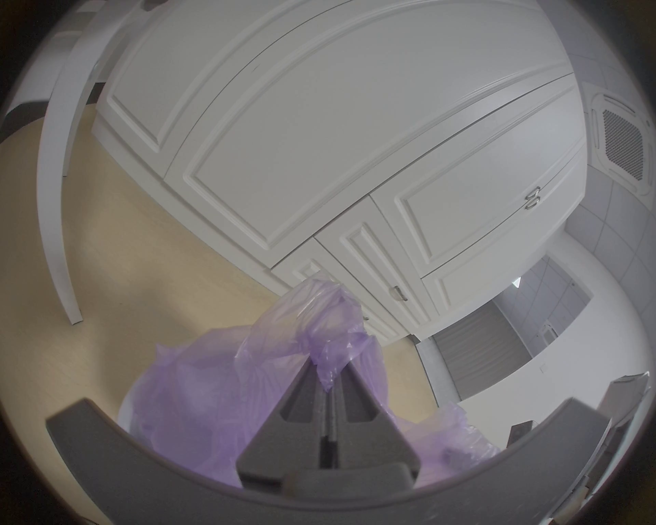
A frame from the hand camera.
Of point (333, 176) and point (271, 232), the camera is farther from point (271, 232).
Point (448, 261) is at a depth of 58 cm.
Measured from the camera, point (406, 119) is 31 cm away.
